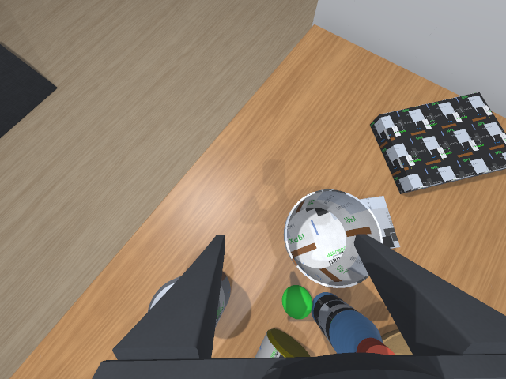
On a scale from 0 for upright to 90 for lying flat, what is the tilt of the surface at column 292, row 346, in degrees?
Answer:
around 0 deg
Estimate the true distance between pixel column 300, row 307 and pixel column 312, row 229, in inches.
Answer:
around 4.6 in
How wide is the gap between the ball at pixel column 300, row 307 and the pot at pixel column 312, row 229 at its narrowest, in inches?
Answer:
around 0.9 in
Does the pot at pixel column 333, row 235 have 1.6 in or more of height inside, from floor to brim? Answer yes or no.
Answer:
yes
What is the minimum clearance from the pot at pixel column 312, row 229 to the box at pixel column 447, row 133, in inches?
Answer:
around 4.3 in
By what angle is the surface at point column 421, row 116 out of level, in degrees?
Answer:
around 0 deg
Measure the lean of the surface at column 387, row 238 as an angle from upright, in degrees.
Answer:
around 90 deg
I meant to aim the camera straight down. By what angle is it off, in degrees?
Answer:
around 15 deg
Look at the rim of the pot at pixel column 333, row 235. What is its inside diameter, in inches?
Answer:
around 4.5 in
